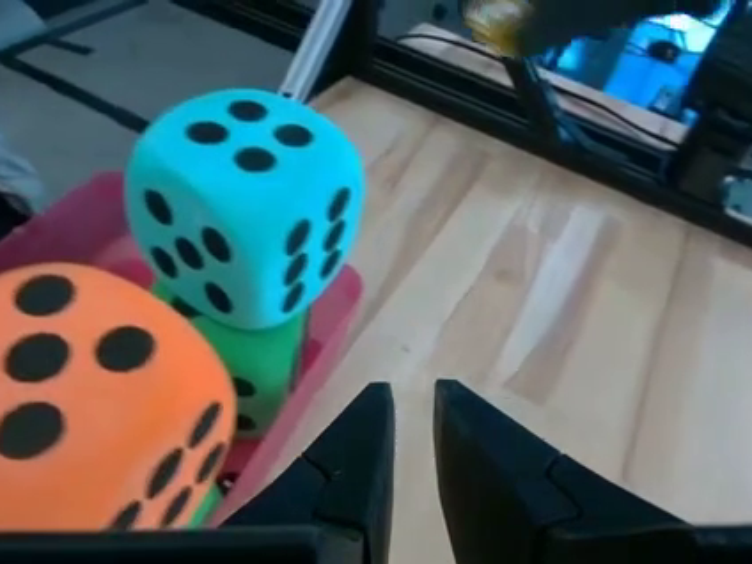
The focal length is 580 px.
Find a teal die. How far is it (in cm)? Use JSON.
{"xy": [243, 178], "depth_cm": 22.5}
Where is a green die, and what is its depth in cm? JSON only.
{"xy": [259, 353], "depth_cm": 27.4}
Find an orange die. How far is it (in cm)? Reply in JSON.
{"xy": [39, 419], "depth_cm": 14.9}
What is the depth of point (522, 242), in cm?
47.8
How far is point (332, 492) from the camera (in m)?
0.065
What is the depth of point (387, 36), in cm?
62.9
